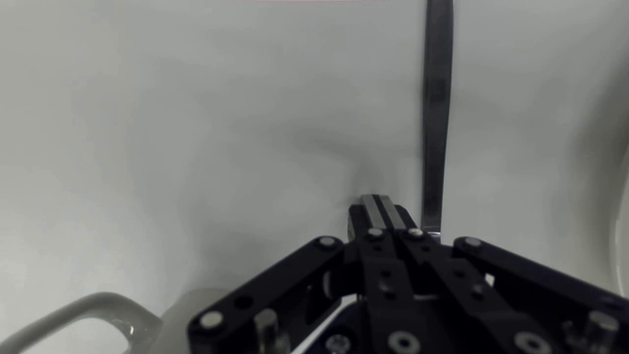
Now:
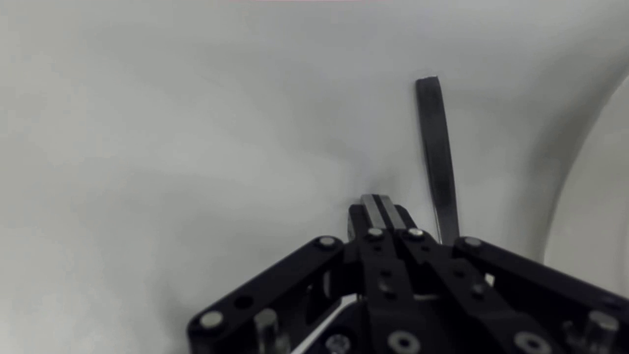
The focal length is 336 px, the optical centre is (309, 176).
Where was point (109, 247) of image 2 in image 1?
[140, 152]
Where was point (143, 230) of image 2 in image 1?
[179, 136]
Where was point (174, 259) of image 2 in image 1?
[211, 170]
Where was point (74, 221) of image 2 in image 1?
[103, 121]
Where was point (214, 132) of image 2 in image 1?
[269, 28]
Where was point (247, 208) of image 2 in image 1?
[296, 118]
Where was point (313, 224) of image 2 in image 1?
[365, 141]
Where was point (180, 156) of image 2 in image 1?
[227, 53]
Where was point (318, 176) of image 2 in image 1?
[377, 86]
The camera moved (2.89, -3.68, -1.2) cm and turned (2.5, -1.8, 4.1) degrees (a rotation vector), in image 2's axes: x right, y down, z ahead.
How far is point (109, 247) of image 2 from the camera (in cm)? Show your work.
In image 1: (140, 152)
Lens distortion: small
With the camera's turn undone = (140, 152) rotated by (-2.5, 1.8, -4.1) degrees = (153, 178)
Shift in y = 178 − 247 = -69 px
Pixels from centre = 178 − 176 = 2 px
Depth = (focal length × move down − pixels from centre × move ahead) / shift = (336 × (-3.68) − 2 × (-1.2)) / (-69) = (-1236.48 − (-2.4)) / (-69) = -1234.08 / (-69) = 17.9 cm
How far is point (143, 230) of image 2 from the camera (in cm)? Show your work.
In image 1: (179, 136)
Lens distortion: small
With the camera's turn undone = (179, 136) rotated by (-2.5, 1.8, -4.1) degrees = (189, 160)
Shift in y = 160 − 230 = -70 px
Pixels from centre = 160 − 176 = -16 px
Depth = (focal length × move down − pixels from centre × move ahead) / shift = (336 × (-3.68) − (-16) × (-1.2)) / (-70) = (-1236.48 − 19.2) / (-70) = -1255.68 / (-70) = 17.9 cm
